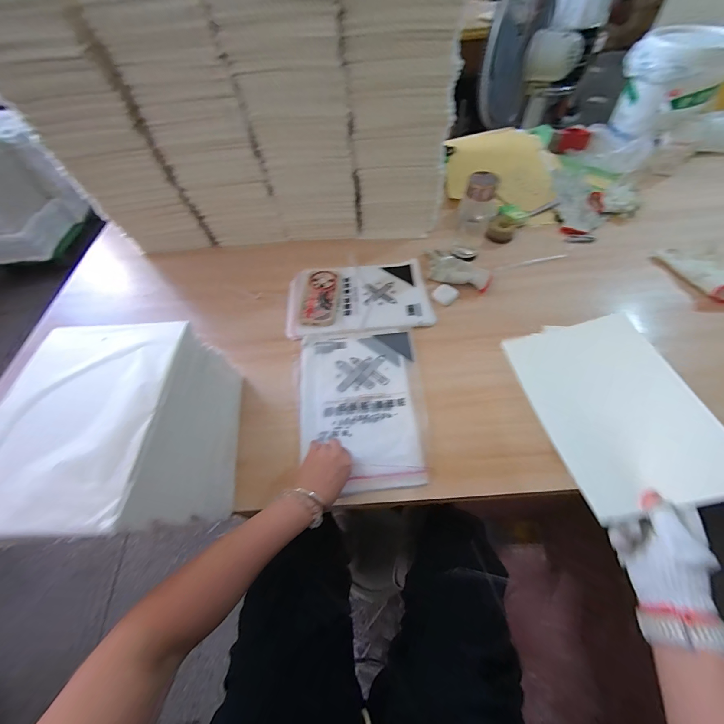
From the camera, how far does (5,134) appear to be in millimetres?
1494

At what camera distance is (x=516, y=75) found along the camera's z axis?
103.2 cm

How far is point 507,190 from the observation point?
35.28 inches

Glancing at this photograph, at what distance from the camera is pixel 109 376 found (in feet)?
1.25

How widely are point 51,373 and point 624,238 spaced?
3.712 ft

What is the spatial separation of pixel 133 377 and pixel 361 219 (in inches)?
25.50

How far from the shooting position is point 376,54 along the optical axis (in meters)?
0.52

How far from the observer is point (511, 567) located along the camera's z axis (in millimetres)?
1047

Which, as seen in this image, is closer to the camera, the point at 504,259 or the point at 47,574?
the point at 504,259

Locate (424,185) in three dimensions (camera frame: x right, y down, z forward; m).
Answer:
(0.149, -0.420, 0.747)

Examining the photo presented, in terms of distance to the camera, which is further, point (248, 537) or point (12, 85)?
point (12, 85)

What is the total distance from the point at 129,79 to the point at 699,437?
3.303 feet

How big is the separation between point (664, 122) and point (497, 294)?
69.1cm

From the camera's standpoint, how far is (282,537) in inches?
14.76

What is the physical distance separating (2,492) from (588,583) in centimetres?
131.8

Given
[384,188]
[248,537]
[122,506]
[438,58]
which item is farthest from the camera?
[384,188]

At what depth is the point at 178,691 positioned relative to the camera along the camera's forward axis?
0.92 m

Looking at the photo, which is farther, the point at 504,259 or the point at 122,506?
the point at 504,259

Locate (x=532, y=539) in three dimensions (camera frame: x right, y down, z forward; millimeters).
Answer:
(569, 593, 1048)

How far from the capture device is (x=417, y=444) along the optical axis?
1.739ft

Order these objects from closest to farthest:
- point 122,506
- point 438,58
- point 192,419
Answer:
1. point 122,506
2. point 192,419
3. point 438,58

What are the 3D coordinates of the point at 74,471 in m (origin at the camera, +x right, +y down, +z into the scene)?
(-0.283, 0.107, 0.309)

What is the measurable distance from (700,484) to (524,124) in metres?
1.27
